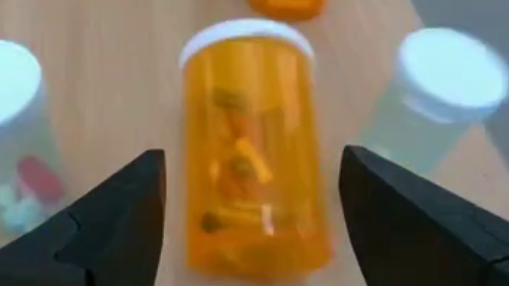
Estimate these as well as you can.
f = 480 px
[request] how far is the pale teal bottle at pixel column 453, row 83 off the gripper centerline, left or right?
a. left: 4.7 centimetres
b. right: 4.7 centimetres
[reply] b
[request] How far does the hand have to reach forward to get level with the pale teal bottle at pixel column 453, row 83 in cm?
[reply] 0.9 centimetres
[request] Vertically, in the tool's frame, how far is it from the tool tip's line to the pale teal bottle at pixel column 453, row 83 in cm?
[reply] up: 1.7 centimetres
